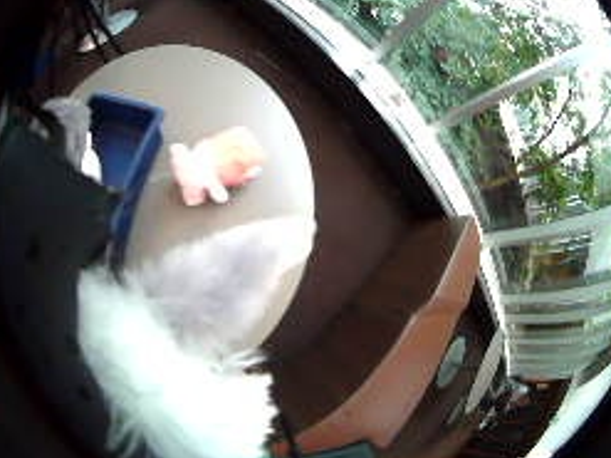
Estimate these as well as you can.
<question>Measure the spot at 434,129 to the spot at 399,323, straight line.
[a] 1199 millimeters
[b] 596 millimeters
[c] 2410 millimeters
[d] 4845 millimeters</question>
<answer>[a] 1199 millimeters</answer>
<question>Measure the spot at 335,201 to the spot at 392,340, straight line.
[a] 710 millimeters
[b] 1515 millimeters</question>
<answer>[a] 710 millimeters</answer>
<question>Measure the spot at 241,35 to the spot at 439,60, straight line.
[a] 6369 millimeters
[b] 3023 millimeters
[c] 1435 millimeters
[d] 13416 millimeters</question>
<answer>[c] 1435 millimeters</answer>
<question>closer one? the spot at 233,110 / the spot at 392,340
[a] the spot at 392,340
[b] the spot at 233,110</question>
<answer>[b] the spot at 233,110</answer>
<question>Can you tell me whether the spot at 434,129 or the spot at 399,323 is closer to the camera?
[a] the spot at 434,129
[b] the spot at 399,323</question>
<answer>[b] the spot at 399,323</answer>
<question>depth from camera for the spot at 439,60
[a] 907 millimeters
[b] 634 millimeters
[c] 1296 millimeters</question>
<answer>[b] 634 millimeters</answer>
